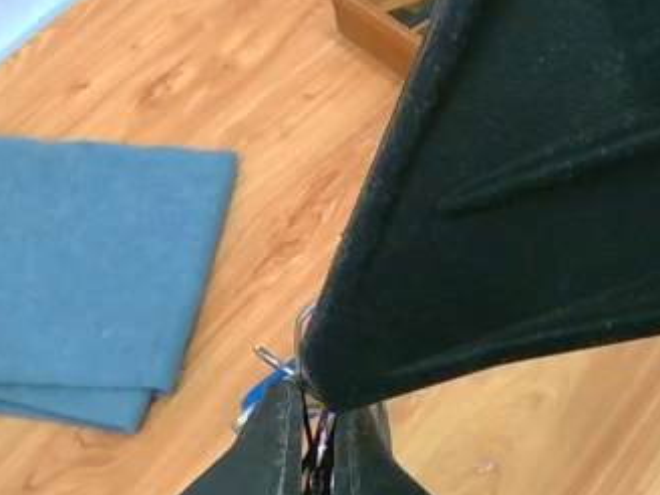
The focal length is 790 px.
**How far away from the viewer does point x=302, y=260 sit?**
About 52.4 cm

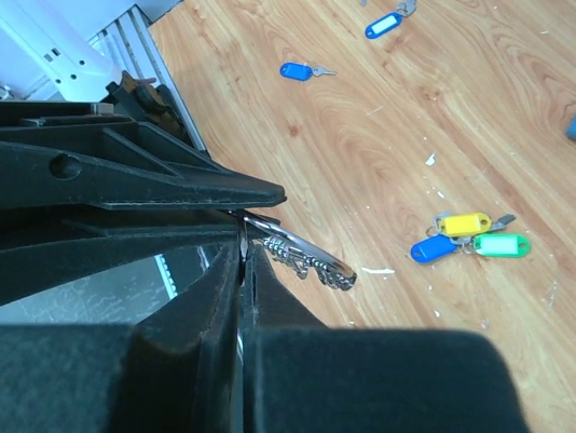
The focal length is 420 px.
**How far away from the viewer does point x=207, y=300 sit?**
About 9.2 cm

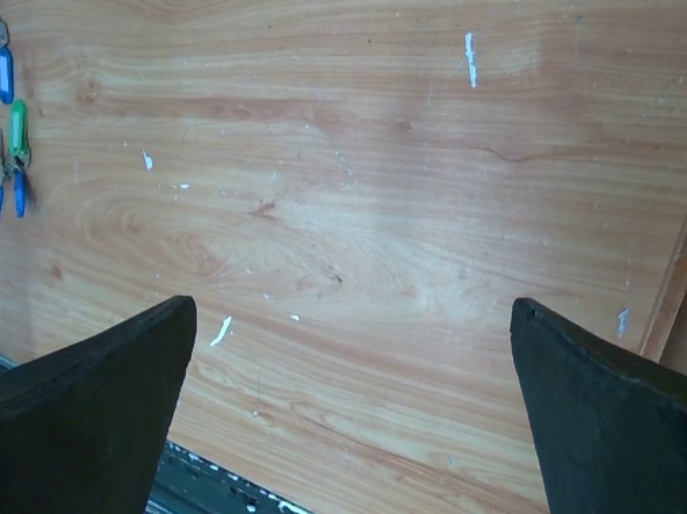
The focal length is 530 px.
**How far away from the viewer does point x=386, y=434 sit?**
About 32.0 cm

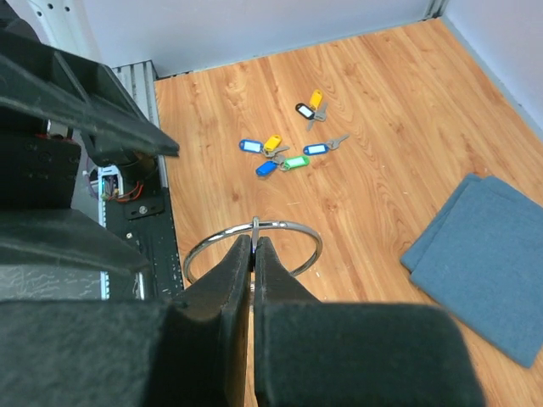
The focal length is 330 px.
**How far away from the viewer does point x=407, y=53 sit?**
About 75.4 cm

